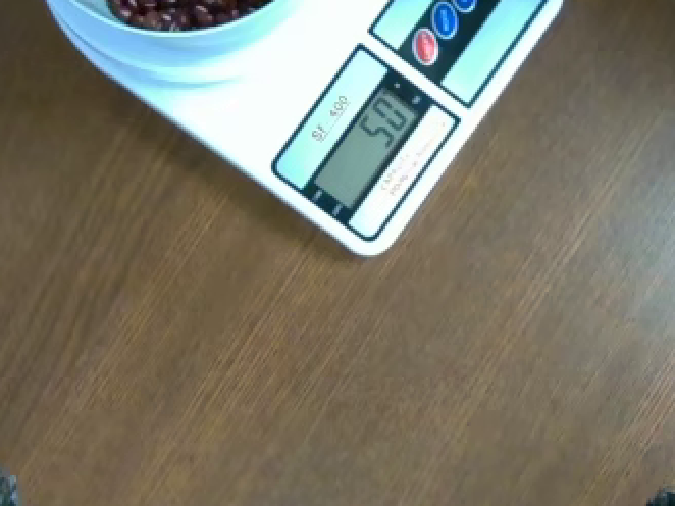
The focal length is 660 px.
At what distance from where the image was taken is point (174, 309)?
1.005 feet

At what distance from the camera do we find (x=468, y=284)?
30.4 cm

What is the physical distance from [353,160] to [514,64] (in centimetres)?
8.4

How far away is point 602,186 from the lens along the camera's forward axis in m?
0.31

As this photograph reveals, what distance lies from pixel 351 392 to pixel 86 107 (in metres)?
0.18

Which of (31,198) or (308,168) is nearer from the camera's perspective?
(308,168)

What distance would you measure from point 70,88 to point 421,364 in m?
0.21

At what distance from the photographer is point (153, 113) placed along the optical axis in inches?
12.42

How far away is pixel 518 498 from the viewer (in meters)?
0.29

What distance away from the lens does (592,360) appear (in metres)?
0.30

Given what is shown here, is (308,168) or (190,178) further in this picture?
(190,178)

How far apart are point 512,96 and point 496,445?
0.16 m

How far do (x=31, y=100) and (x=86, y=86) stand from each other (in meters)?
0.03

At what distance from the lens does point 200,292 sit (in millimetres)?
307

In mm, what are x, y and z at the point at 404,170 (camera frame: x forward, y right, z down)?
(294, 29, -36)

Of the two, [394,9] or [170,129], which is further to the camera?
[170,129]

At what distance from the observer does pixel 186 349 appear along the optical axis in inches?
11.98

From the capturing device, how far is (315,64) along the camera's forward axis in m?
0.29

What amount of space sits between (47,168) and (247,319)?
11.9cm

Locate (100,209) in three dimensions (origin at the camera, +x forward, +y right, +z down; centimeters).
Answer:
(31.2, -11.1, -2.0)

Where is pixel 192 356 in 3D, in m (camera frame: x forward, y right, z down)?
(0.304, -0.067, 0.048)
